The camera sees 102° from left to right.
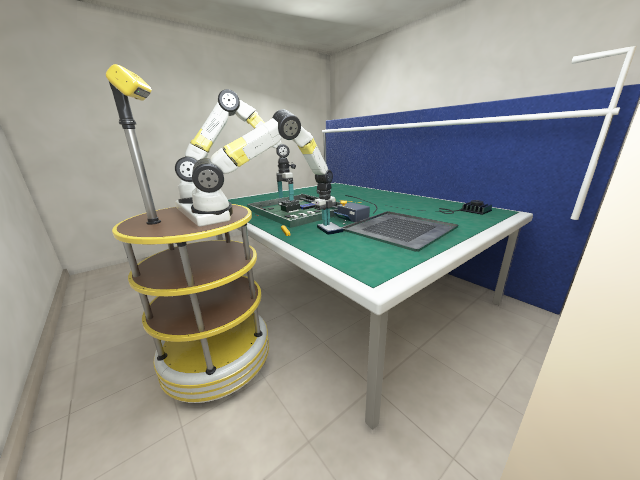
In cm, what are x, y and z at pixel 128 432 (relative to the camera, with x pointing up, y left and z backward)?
(-87.7, 87.2, -117.9)

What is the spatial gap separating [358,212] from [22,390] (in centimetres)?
200.4

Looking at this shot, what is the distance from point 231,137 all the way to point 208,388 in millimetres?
2901

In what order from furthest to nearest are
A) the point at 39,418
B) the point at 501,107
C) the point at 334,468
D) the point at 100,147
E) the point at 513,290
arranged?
the point at 100,147
the point at 513,290
the point at 501,107
the point at 39,418
the point at 334,468

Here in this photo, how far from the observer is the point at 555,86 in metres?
2.052

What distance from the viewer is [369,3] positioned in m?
2.378

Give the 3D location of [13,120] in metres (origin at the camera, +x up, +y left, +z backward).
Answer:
(0.995, 2.552, -2.154)

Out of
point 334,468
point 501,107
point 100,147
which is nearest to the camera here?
point 334,468

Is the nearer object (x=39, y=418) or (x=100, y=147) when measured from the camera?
(x=39, y=418)

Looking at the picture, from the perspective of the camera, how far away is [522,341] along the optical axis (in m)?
1.633

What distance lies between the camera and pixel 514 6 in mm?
2126

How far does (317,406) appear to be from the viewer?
1.270 m

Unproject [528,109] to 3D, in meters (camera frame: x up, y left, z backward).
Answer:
(0.864, -1.381, -1.714)

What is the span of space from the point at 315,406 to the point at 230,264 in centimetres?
81.0

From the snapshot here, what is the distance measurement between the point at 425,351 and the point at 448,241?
2.384 ft

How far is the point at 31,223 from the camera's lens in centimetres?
213.3

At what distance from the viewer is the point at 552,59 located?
202.9 centimetres

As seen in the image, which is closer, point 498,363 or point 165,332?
point 165,332

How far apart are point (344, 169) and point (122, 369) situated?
2759 millimetres

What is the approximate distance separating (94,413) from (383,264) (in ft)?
5.154

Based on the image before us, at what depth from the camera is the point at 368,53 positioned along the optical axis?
10.788 feet

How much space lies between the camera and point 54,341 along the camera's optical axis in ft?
5.728

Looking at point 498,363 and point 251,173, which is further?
point 251,173
